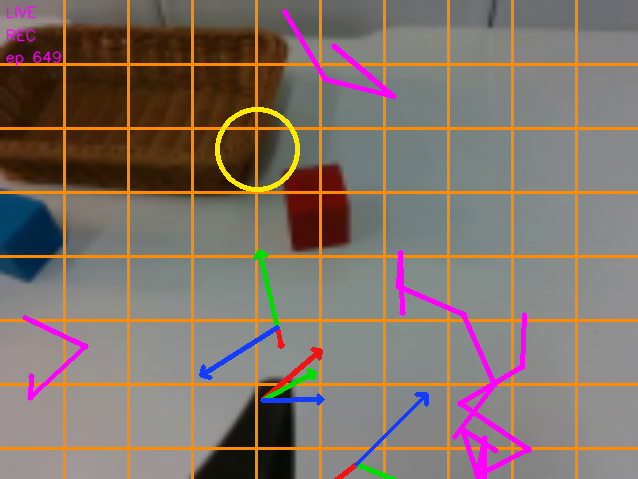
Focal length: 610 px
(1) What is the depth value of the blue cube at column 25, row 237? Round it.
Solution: 48 cm
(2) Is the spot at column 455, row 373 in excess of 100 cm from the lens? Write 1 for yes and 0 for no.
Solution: 0
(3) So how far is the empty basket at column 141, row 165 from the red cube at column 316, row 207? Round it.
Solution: 15 cm
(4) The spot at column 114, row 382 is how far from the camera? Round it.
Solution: 44 cm
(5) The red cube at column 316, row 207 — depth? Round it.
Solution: 47 cm
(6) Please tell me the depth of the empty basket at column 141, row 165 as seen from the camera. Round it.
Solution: 50 cm
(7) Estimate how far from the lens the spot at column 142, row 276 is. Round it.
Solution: 50 cm
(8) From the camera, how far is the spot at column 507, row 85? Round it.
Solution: 64 cm
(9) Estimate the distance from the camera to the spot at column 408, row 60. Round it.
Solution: 67 cm
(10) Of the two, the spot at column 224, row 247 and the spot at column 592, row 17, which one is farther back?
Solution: the spot at column 592, row 17
